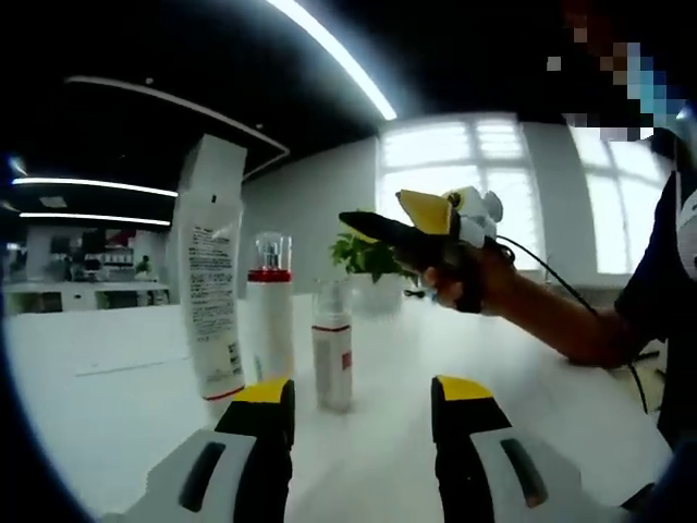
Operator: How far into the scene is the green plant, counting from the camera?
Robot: 31.3 inches
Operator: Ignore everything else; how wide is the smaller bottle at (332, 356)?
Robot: 1.3 inches
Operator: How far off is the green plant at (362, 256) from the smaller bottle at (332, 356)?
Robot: 24.7 inches
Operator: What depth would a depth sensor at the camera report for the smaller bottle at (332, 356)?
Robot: 7.2 inches
